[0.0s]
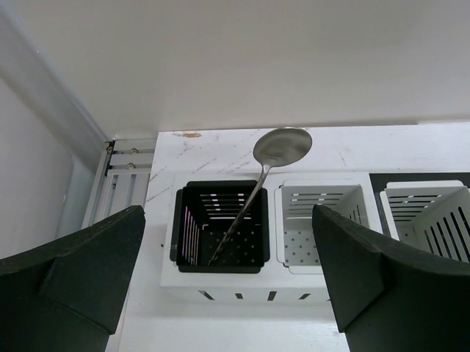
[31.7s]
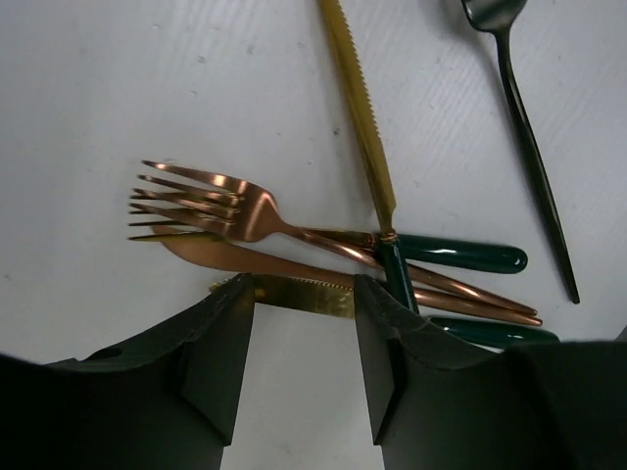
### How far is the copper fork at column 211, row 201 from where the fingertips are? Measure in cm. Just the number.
5.7

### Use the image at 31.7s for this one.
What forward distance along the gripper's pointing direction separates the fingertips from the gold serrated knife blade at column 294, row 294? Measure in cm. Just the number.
1.9

